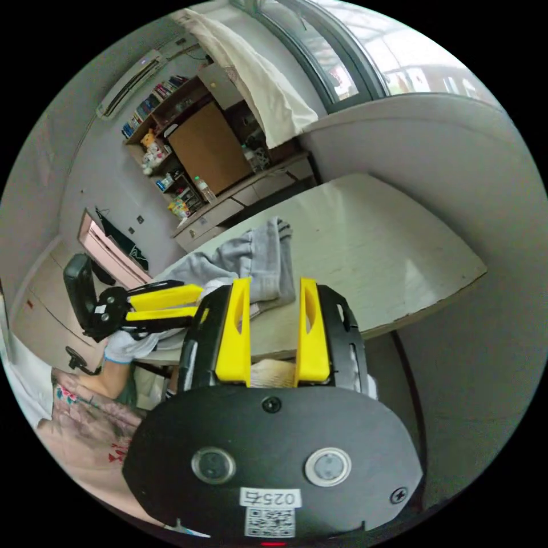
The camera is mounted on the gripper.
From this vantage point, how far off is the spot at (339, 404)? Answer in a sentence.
It's 43 mm away.

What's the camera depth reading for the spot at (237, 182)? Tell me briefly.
Around 1206 mm.

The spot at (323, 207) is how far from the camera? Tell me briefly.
Roughly 334 mm from the viewpoint.

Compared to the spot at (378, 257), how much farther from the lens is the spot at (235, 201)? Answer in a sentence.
I'd say 970 mm.

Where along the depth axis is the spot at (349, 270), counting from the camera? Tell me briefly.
200 mm from the camera.

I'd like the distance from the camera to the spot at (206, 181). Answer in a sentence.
It's about 1163 mm away.

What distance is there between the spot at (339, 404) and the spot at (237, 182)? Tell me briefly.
approx 1500 mm

